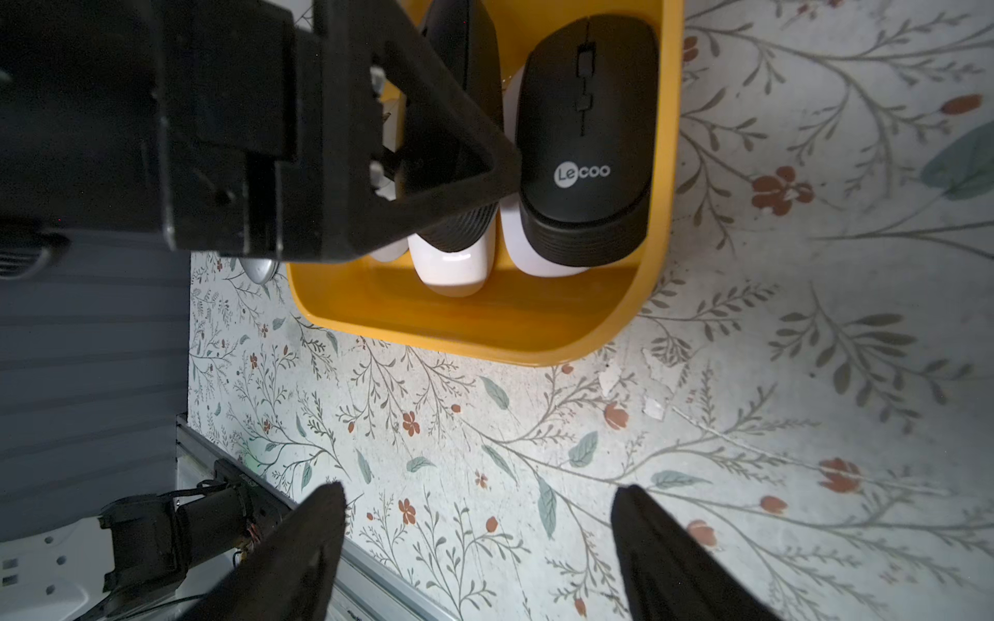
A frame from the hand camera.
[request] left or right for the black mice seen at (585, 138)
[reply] Right for the black mice seen at (585, 138).
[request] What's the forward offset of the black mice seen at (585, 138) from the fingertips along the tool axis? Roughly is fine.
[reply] About 3 inches.
